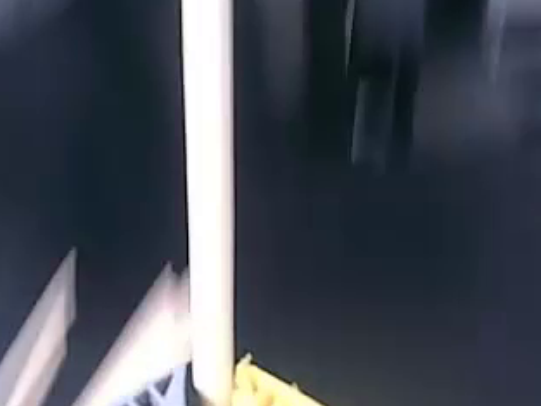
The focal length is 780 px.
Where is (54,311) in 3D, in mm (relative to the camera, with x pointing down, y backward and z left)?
(80, -569, 159)

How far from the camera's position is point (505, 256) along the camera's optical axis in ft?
1.757

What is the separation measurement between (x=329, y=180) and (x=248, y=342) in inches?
7.39

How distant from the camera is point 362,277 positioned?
0.547 meters

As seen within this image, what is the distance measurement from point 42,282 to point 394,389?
30.0 cm

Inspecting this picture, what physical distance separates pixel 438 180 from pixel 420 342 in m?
0.175

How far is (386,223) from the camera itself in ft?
1.927

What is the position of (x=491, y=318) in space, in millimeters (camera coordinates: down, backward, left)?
(73, -492, -140)

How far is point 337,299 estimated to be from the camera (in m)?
0.534

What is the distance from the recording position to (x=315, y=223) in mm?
606

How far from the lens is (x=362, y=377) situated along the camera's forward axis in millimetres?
471

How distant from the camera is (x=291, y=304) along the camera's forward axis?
1.763 feet

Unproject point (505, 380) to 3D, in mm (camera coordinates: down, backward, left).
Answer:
(103, -450, -136)

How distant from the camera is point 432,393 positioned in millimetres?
451

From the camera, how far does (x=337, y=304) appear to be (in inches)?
20.82

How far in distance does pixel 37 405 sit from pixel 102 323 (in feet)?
0.258
